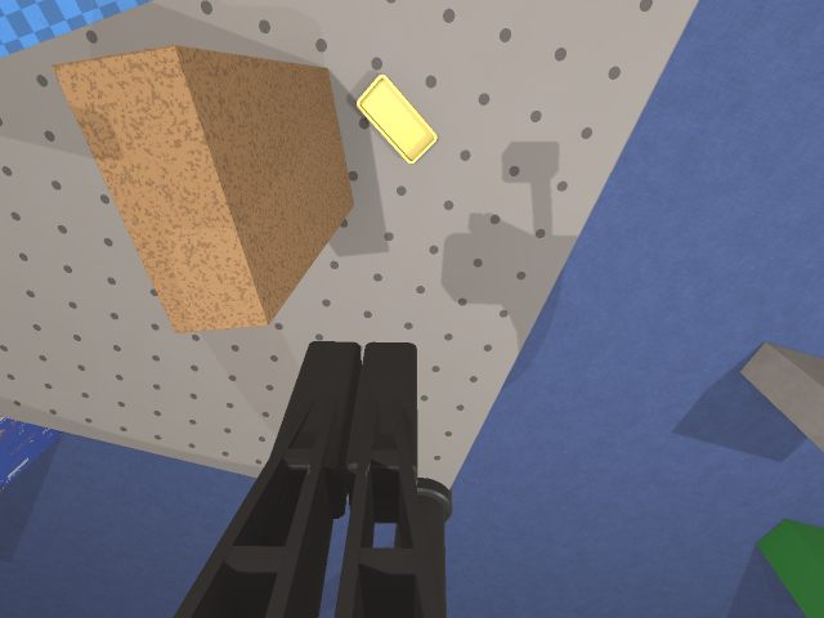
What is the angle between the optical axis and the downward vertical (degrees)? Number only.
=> 29
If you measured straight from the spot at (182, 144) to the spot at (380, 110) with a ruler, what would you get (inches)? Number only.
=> 9.2
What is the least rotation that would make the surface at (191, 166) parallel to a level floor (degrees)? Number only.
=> 0
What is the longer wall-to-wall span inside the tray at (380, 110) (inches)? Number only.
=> 2.6
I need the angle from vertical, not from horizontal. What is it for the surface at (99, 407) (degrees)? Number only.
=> 90
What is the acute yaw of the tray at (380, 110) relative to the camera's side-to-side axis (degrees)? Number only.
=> 46
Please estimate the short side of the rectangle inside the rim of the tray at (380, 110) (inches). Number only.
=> 1.2
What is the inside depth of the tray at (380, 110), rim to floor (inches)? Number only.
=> 0.3
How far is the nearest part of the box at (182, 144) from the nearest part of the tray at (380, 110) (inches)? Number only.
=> 0.8
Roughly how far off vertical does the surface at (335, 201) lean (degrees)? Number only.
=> 0
